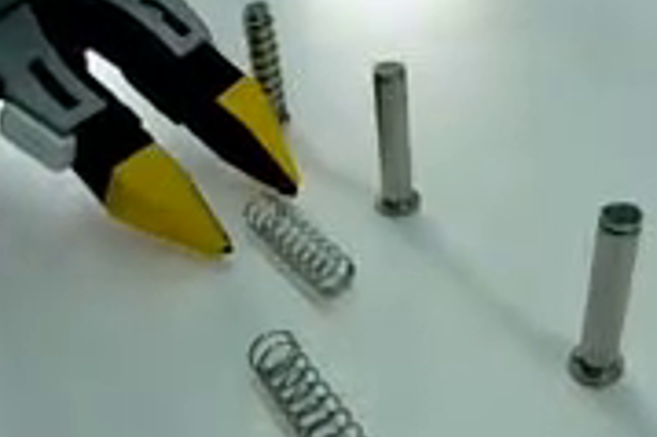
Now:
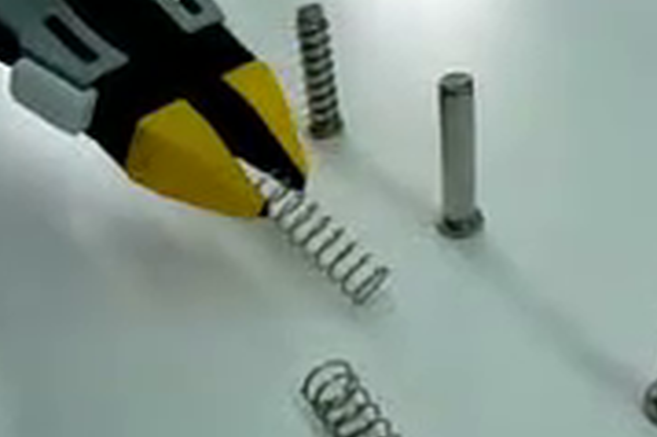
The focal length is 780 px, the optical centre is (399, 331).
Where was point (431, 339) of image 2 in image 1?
[371, 313]
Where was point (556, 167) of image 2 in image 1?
[494, 150]
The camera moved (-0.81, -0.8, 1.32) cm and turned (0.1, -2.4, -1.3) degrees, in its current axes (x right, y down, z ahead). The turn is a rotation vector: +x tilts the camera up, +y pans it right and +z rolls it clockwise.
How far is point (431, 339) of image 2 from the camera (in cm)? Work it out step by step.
In image 1: (371, 313)
Lens distortion: small
Corrected for the turn = (371, 313) rotated by (-0.1, 2.4, 1.3) degrees = (404, 314)
Parallax in x = 404 - 431 = -27 px
Pixels from centre = 404 - 399 = 5 px
Depth = (focal length * move right - pixels from centre * move ahead) / parallax = (780 * (-0.81) - 5 * 1.32) / (-27) = (-631.8 - 6.6) / (-27) = -638.4 / (-27) = 23.6 cm
